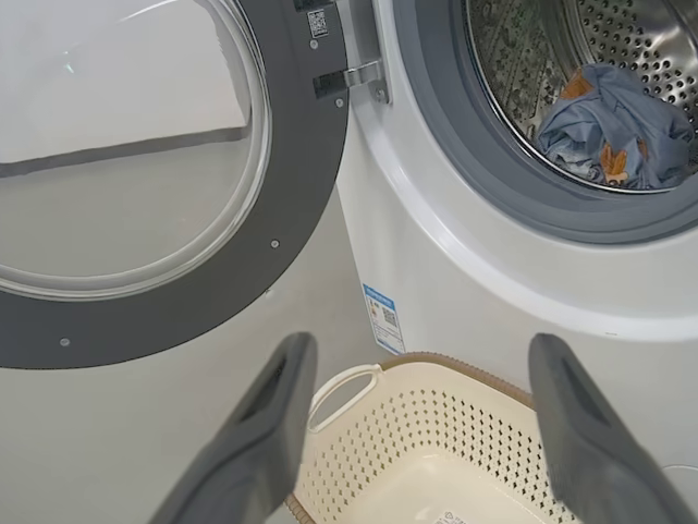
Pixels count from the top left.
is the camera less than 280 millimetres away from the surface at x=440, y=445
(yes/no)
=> no
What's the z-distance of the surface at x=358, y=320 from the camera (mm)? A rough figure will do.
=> 850
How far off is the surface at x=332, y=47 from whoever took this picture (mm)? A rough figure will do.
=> 468
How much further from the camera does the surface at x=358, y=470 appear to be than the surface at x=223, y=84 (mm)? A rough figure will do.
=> 153
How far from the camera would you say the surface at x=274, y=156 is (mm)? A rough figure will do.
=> 475
